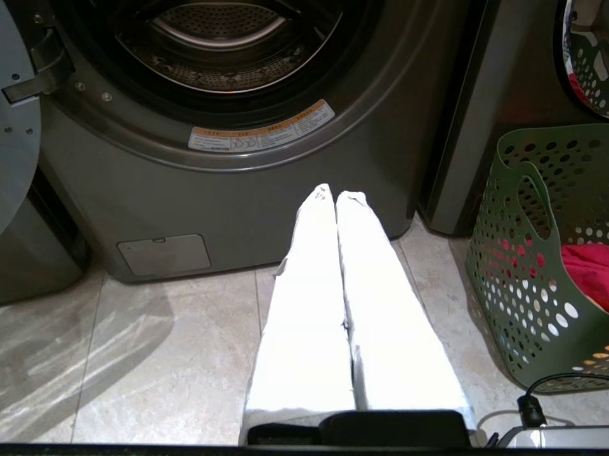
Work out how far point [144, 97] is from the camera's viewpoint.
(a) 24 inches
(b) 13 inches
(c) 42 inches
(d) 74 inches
a
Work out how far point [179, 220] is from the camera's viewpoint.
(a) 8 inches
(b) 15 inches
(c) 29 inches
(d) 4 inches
c
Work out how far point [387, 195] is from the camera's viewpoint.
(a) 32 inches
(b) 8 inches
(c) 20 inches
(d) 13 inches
a
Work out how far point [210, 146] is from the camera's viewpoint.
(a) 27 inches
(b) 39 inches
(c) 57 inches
a
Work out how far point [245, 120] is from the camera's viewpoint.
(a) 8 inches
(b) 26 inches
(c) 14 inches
b
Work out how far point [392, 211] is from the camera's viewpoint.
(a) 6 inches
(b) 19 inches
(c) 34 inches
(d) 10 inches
c
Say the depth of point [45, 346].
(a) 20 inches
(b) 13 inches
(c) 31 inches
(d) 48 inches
c
